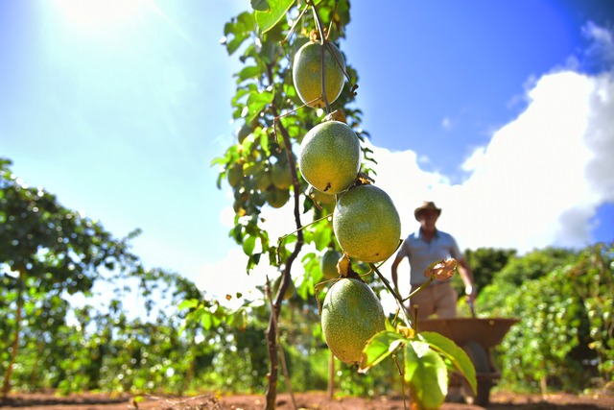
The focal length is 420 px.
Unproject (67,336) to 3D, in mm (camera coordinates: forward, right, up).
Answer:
(7727, -4359, -2393)

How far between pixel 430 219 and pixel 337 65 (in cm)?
283

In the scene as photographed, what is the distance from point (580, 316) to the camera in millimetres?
6113

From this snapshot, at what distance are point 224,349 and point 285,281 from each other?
17.6 feet

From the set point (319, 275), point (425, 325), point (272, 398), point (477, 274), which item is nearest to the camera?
point (272, 398)

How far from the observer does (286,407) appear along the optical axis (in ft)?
9.67

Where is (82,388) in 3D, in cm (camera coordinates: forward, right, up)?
(707, -375, -305)

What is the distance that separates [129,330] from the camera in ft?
21.9

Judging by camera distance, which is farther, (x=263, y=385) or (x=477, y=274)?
(x=477, y=274)

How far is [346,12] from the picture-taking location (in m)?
2.38

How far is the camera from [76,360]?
7.13 metres

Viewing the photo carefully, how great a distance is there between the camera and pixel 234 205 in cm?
232

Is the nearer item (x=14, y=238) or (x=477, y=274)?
(x=14, y=238)

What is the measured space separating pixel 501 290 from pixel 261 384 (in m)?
11.8

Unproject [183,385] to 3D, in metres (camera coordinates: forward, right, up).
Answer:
(6.60, -1.92, -2.80)

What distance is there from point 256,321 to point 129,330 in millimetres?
2033

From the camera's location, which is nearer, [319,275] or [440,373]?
[440,373]

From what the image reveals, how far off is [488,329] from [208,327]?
2436 millimetres

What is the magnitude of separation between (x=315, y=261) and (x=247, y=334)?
3627 mm

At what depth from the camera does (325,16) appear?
2.39 metres

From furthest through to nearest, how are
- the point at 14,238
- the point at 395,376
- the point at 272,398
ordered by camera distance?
the point at 395,376 → the point at 14,238 → the point at 272,398

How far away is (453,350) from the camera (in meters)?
0.71

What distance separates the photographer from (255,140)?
233 cm
